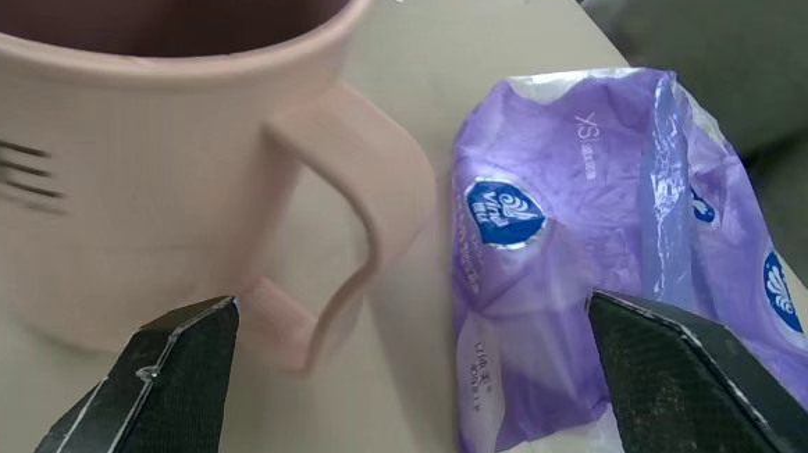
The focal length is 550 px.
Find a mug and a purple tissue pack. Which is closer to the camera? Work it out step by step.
Mug: pixel (132, 89), depth ≈ 6.7 cm
Purple tissue pack: pixel (595, 179), depth ≈ 15.2 cm
Comparison: 6.7 < 15.2
Closer: mug
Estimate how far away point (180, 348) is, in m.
0.075
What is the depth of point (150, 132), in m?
0.073
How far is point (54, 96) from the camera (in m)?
0.066
